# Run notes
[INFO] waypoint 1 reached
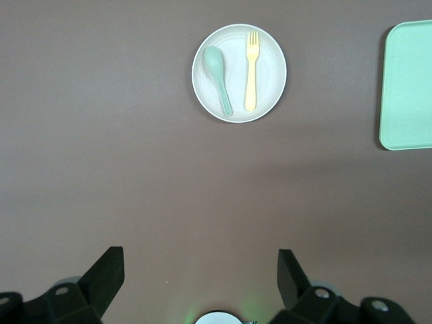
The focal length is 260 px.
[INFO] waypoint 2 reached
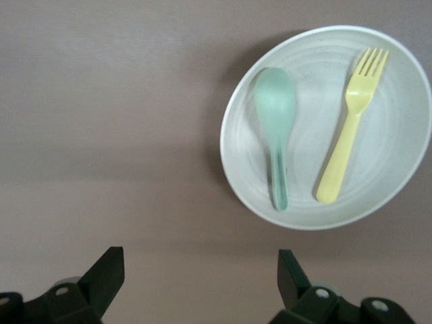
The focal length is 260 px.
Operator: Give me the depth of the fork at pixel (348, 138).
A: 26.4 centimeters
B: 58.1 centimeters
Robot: A: 26.4 centimeters
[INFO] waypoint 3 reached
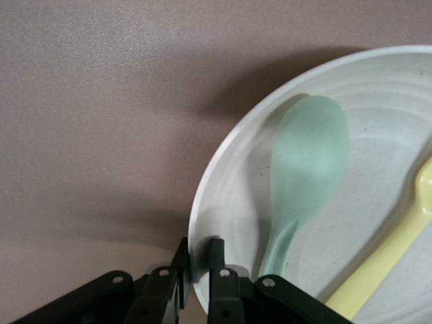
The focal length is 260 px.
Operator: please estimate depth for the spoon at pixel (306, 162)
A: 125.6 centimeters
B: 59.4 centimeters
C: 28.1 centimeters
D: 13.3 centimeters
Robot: D: 13.3 centimeters
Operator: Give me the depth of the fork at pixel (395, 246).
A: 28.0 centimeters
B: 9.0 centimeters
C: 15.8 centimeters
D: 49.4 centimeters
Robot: C: 15.8 centimeters
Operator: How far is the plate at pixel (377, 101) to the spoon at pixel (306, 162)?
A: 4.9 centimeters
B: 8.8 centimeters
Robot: A: 4.9 centimeters
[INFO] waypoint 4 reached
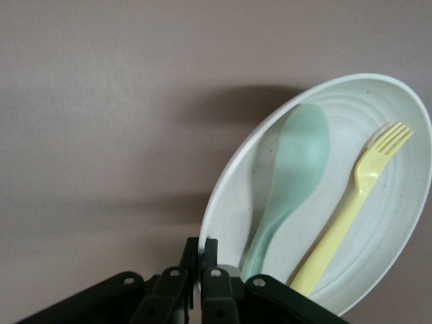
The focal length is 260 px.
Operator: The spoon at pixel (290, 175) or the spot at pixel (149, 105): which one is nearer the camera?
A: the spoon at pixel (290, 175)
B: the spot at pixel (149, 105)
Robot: A: the spoon at pixel (290, 175)
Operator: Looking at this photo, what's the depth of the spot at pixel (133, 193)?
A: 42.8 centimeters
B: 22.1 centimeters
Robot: B: 22.1 centimeters
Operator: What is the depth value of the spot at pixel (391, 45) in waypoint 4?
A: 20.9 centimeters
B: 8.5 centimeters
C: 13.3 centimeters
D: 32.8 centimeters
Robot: A: 20.9 centimeters
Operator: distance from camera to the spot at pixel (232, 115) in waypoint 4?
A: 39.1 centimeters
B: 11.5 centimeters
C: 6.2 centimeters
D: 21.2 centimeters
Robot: D: 21.2 centimeters
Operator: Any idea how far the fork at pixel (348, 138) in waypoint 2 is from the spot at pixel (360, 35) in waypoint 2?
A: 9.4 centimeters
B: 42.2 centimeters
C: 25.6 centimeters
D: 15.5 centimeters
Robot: A: 9.4 centimeters
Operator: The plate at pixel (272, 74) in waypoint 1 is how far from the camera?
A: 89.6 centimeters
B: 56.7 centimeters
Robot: B: 56.7 centimeters
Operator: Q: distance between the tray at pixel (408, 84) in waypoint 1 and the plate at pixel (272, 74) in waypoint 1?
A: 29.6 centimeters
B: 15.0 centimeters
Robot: A: 29.6 centimeters
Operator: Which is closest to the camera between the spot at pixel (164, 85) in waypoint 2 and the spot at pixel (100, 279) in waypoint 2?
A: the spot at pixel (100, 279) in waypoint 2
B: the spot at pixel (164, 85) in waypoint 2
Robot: A: the spot at pixel (100, 279) in waypoint 2
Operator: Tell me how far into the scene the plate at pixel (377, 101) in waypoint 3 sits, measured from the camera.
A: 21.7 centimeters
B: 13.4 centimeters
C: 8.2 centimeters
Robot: B: 13.4 centimeters
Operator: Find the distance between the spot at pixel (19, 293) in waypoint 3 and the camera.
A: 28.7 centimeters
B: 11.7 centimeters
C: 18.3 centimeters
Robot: C: 18.3 centimeters
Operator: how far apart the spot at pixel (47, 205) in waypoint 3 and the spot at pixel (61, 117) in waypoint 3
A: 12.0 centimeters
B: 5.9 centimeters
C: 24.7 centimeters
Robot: B: 5.9 centimeters
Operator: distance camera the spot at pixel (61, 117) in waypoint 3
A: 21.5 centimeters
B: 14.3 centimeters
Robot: B: 14.3 centimeters
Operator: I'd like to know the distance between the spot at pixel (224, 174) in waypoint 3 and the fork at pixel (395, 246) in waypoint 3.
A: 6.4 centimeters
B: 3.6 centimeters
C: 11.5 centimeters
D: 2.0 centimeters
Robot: C: 11.5 centimeters
